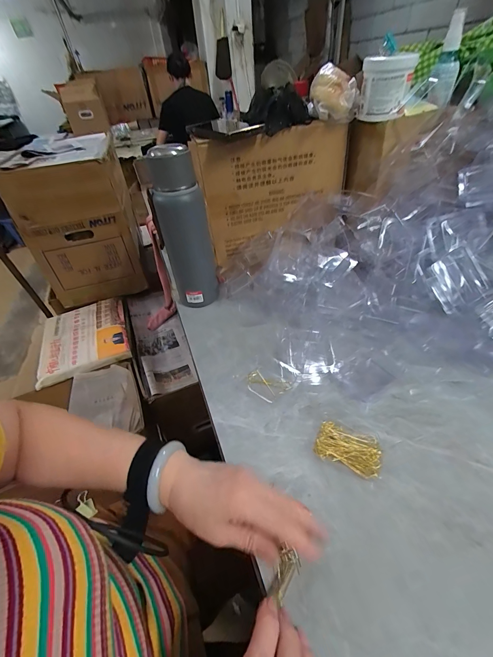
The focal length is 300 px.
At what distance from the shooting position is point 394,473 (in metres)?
0.330

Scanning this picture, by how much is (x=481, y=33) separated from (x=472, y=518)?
0.750m

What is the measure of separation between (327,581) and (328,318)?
0.348 m

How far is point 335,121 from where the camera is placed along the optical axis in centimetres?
51.4

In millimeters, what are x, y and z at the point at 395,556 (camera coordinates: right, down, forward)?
(138, 212, 275)

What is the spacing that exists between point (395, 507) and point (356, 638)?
113 millimetres

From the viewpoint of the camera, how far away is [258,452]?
1.198ft

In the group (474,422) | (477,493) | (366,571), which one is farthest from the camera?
(474,422)

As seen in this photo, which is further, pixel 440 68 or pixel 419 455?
pixel 440 68

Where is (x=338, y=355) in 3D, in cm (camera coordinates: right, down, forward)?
(14.4, 4.2, 46.1)

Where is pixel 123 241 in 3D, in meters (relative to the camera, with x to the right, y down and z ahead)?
(-0.456, -0.321, 1.093)

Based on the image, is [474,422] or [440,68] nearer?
[474,422]

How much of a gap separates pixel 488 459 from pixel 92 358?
3.245 feet

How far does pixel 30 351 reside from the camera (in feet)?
5.760

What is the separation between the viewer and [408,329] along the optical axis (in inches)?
18.18

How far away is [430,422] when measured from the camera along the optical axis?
375 mm

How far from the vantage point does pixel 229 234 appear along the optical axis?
2.017ft

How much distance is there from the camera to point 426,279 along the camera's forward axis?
18.27 inches

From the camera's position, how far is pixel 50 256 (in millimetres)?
1040

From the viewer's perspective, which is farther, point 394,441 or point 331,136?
point 331,136

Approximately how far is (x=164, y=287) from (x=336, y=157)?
29.79 inches

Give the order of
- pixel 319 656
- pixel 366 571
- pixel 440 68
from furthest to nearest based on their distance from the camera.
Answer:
pixel 440 68 > pixel 366 571 > pixel 319 656

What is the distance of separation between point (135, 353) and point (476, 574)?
98.4cm
